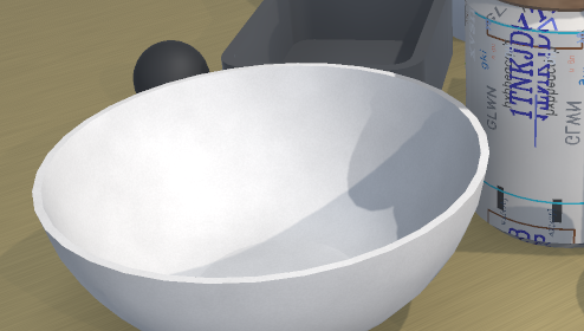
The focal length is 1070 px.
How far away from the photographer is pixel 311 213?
452 mm

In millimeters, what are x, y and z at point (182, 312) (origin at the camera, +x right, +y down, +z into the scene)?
(-33, 45, 330)

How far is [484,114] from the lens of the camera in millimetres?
416

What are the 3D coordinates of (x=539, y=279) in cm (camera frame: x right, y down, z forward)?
(9.5, 4.4, 40.9)

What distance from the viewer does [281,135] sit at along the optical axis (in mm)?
461

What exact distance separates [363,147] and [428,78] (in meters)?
0.09

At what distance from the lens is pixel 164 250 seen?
1.419 feet

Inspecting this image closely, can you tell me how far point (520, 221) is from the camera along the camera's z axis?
0.42m

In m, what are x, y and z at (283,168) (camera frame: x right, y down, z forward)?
(-0.004, 0.001, 0.460)

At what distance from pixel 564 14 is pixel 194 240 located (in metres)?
0.17

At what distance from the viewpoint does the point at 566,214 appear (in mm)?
412

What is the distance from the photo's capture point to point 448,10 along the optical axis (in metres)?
0.58

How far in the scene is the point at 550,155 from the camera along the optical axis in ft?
1.32

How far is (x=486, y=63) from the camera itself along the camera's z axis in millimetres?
404
